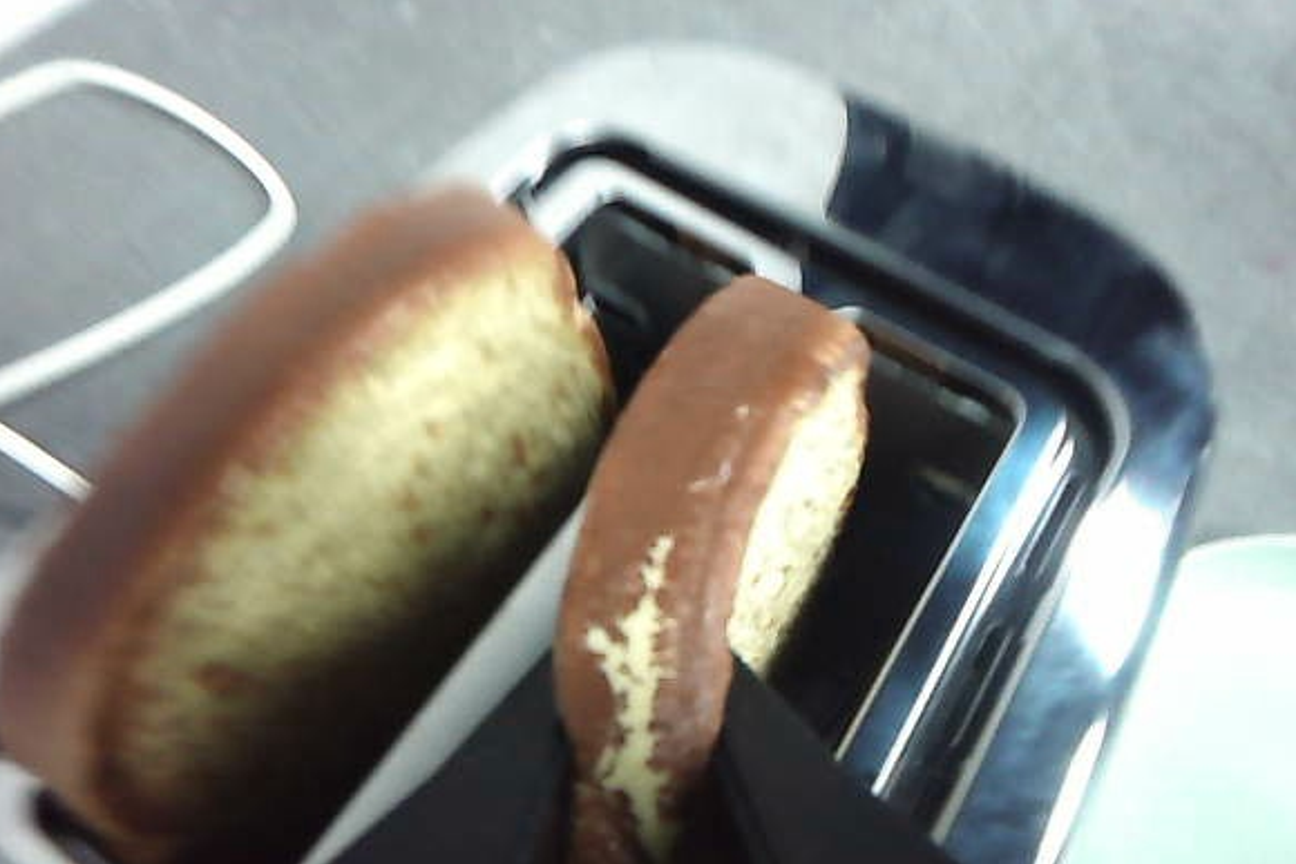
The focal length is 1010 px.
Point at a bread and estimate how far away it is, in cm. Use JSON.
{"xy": [713, 541], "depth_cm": 8.2}
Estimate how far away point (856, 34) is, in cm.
52.7
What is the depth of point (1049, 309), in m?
0.190
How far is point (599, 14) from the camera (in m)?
0.530
